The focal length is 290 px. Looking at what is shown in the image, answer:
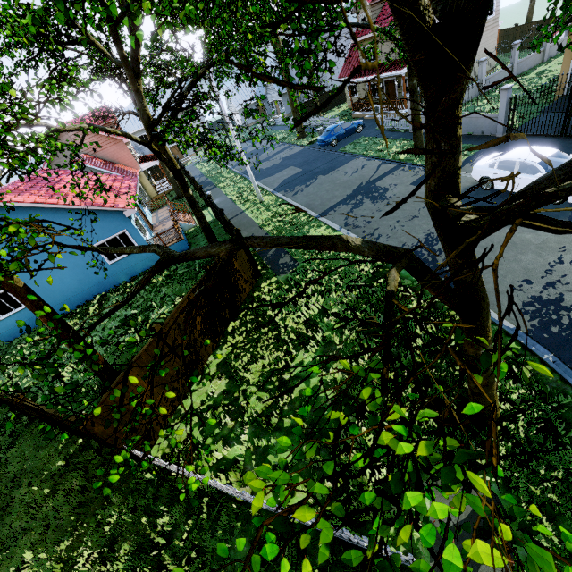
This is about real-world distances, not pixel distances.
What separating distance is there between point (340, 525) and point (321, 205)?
15410 mm

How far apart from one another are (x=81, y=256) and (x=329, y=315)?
14.9m

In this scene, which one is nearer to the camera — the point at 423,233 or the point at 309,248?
the point at 309,248

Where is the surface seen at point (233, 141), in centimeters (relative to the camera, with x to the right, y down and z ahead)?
(-834, -2303, 4562)

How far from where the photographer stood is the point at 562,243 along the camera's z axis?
934cm

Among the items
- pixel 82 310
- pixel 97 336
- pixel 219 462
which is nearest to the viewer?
pixel 219 462

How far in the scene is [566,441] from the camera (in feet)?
18.4

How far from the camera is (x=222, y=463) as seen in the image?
7406mm

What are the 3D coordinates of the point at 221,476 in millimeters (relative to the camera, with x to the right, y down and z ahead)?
(-1571, 4626, 6934)

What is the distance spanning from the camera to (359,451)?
6.68 m

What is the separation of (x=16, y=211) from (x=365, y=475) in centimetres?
1897

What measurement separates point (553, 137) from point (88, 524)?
940 inches

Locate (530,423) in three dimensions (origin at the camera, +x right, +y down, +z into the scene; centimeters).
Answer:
(524, 294, 613)

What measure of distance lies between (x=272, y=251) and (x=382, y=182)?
8.11 meters

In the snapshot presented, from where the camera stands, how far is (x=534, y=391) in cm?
654

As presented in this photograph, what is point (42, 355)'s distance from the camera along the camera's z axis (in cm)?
474

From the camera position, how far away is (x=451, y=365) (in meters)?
7.59

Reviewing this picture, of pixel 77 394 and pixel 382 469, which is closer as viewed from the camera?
pixel 77 394

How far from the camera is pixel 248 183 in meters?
26.1

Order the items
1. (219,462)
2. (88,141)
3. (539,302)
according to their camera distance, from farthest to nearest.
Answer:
(88,141) → (539,302) → (219,462)

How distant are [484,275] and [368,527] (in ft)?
26.4

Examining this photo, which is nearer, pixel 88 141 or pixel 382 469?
pixel 382 469

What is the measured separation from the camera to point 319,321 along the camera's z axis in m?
10.2
